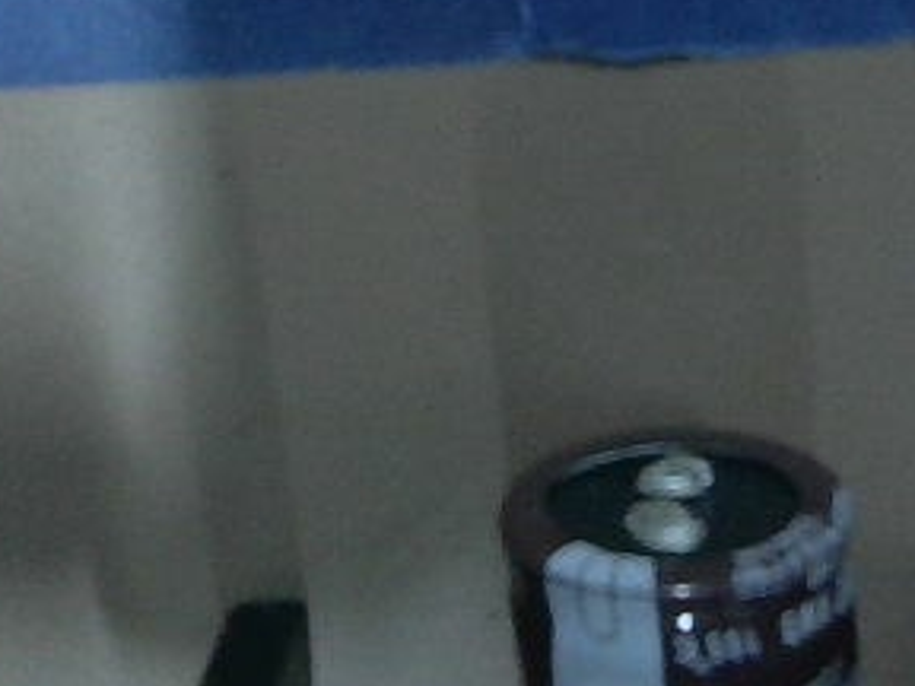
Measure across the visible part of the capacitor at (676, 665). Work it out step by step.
Actual size ≈ 2.9 cm
Edges: (526, 673), (856, 656)
Size in pixels = √((856 − 526)² + (673 − 656)²) = 330 px
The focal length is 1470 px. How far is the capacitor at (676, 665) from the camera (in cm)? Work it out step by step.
Depth = focal length × actual size / size in pixels = 1470 × 2.9 / 330 = 12.9 cm
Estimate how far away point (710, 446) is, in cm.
14.5
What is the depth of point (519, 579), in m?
0.130
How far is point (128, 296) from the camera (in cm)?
14.3
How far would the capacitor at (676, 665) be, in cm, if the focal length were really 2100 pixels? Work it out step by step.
Depth = focal length × actual size / size in pixels = 2100 × 2.9 / 330 = 18.5 cm
